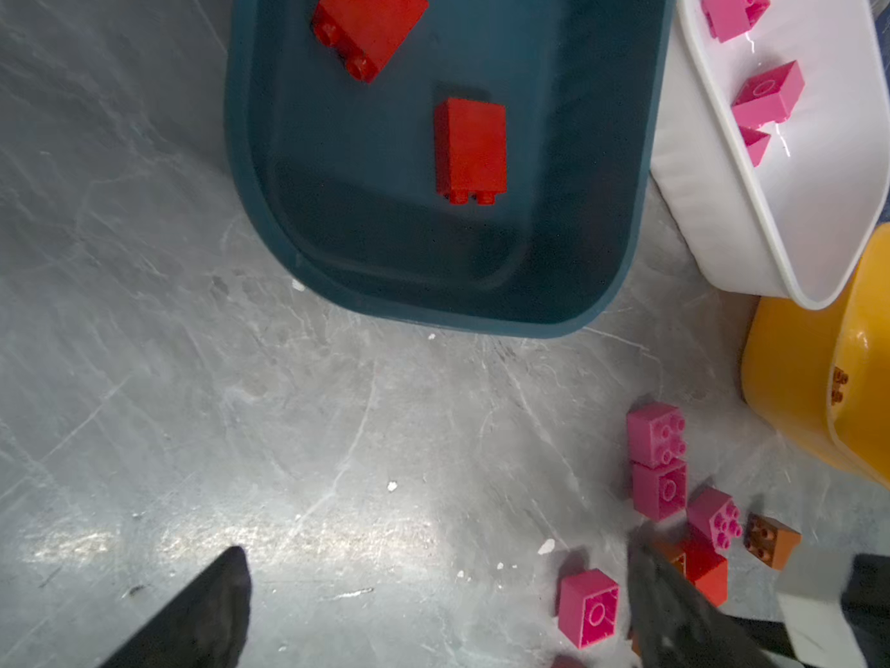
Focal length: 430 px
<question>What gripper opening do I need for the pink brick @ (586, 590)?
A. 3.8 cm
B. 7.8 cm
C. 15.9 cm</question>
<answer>A. 3.8 cm</answer>
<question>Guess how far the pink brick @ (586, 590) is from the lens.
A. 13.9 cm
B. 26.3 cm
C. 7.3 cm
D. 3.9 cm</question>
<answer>B. 26.3 cm</answer>
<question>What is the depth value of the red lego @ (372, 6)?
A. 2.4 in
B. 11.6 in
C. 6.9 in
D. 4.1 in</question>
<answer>C. 6.9 in</answer>
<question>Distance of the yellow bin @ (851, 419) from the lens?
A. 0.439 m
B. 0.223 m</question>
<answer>A. 0.439 m</answer>
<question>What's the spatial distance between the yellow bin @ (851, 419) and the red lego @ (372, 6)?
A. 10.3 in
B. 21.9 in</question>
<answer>B. 21.9 in</answer>
